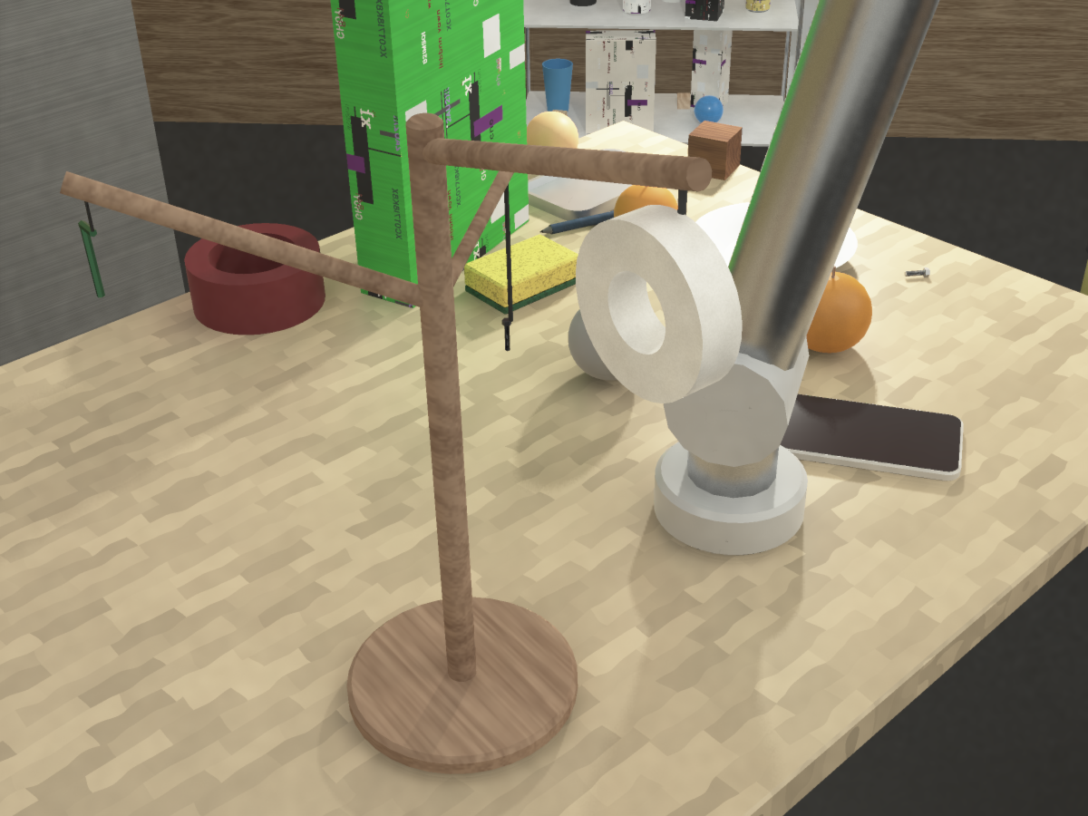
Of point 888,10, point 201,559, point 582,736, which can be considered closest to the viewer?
point 888,10

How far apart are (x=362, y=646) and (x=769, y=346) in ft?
1.009

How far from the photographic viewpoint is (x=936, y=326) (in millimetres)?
1154

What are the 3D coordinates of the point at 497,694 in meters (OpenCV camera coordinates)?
(-0.027, 0.166, 0.793)

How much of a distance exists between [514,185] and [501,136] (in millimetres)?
59

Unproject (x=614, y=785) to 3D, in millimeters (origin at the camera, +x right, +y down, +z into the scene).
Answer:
(39, 208, 754)

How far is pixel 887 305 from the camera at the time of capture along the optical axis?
3.890 ft

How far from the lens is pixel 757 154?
3687 millimetres

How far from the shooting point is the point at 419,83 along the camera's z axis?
110.8 cm

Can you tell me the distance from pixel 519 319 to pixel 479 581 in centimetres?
33.9

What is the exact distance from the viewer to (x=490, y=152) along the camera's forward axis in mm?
570

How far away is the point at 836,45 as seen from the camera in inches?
28.62

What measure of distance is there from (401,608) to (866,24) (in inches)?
17.65

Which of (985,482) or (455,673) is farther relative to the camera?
(985,482)

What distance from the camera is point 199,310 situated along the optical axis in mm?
1171

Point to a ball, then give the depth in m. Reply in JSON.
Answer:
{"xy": [552, 131], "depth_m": 1.398}

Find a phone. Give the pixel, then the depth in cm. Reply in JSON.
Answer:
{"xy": [875, 437], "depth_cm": 100.8}

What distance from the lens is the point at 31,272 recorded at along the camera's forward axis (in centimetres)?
245.1

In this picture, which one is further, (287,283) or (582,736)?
(287,283)
